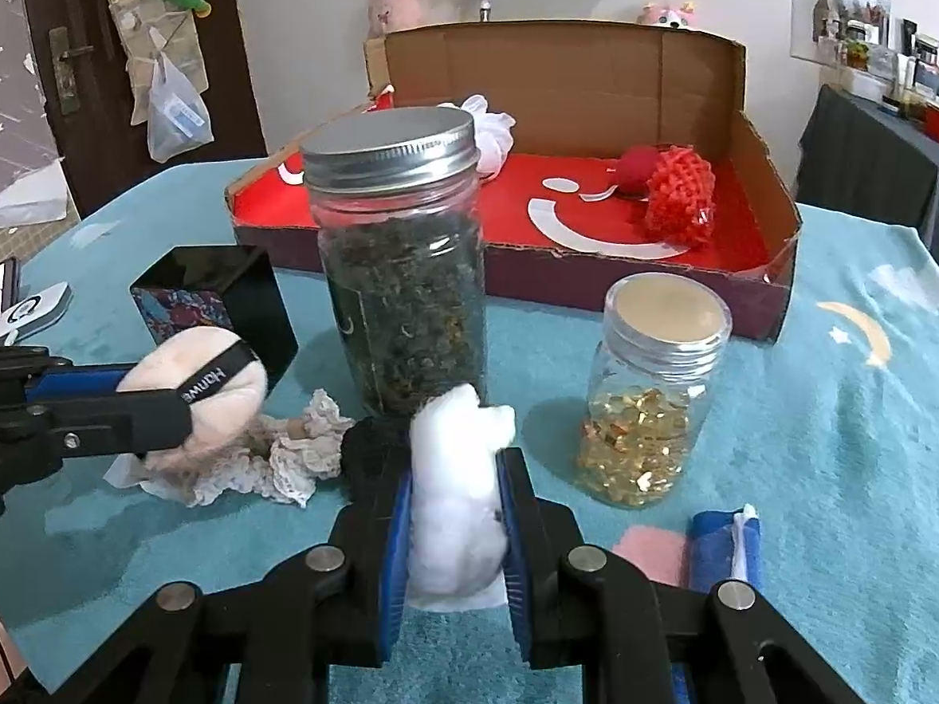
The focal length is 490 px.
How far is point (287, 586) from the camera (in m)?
0.069
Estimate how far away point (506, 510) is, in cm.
9.7
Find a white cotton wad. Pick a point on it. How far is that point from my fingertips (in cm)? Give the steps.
Where the fingertips would meet: pixel (454, 474), depth ~ 12.9 cm
White cotton wad: pixel (457, 436), depth ~ 10.8 cm
Ahead = object depth - fingertip depth = 10.8 - 12.9 = -2.1 cm
Right of the fingertips ~ 0.0 cm
Down from the fingertips ~ -1.5 cm
Distance = sqrt(ahead**2 + right**2 + down**2) = sqrt((-2.1)**2 + 0.0**2 + (-1.5)**2) = 2.6 cm
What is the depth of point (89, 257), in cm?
42.9
